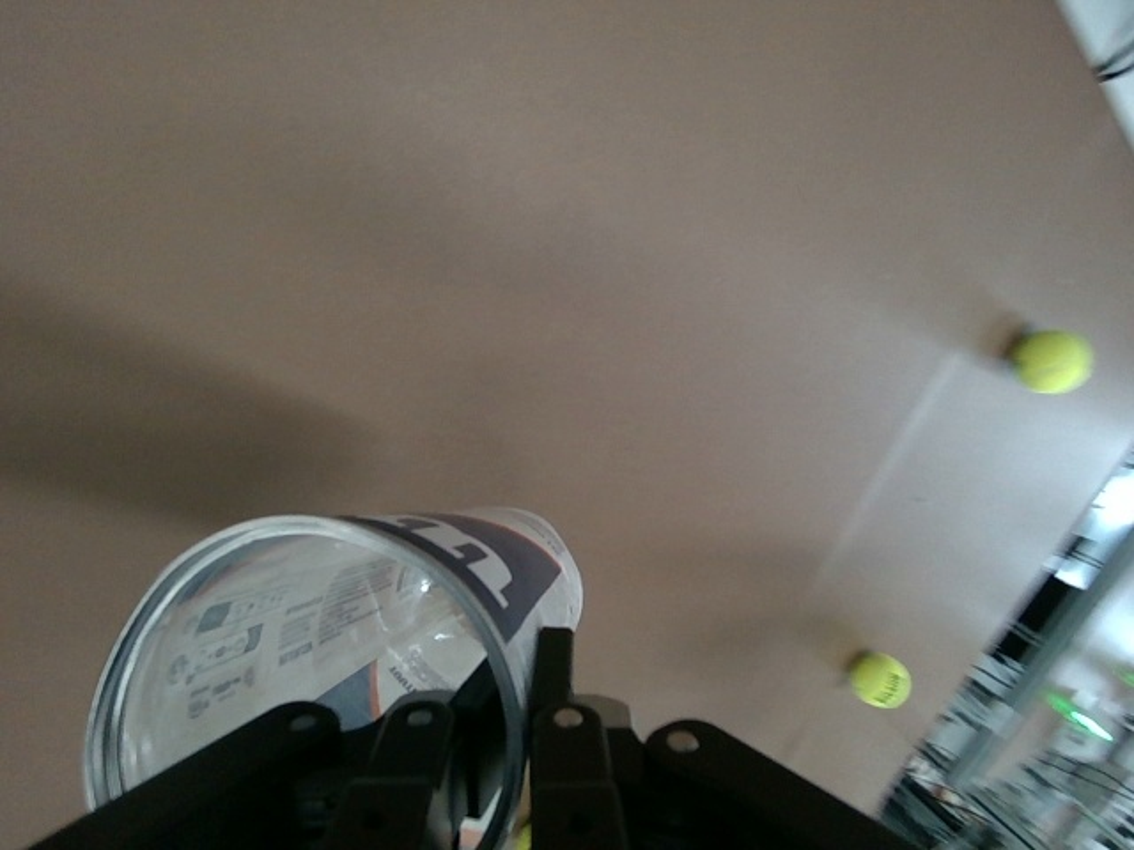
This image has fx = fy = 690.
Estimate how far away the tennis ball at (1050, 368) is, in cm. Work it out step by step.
Physical span ≈ 6.7 cm
Edges: (1050, 330), (1050, 394)
Apparent span = 394 - 330 = 64 px
Distance = focal length · physical span / apparent span = 690 · 6.7 / 64 = 72.2 cm
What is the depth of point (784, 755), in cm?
94.0
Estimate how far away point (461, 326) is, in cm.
36.8
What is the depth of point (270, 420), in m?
0.34
